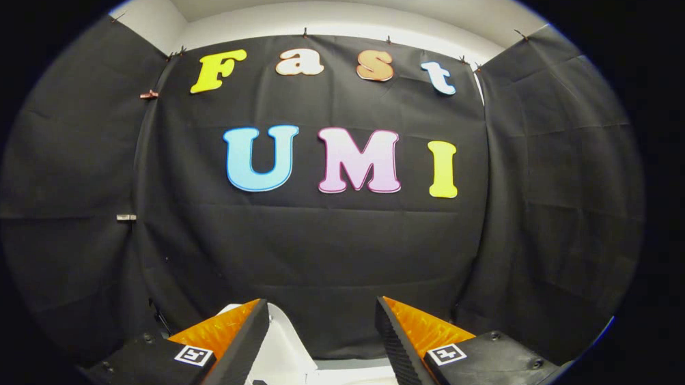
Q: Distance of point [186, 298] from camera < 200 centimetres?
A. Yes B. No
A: A. Yes
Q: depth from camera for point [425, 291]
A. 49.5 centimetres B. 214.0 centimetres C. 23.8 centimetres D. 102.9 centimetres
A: D. 102.9 centimetres
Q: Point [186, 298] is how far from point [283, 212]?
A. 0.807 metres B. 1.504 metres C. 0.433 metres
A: A. 0.807 metres
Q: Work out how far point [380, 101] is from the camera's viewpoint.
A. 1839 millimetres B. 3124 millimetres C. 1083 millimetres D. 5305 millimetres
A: C. 1083 millimetres
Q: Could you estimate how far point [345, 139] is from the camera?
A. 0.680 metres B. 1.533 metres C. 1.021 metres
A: C. 1.021 metres
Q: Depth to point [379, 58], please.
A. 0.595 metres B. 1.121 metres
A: B. 1.121 metres
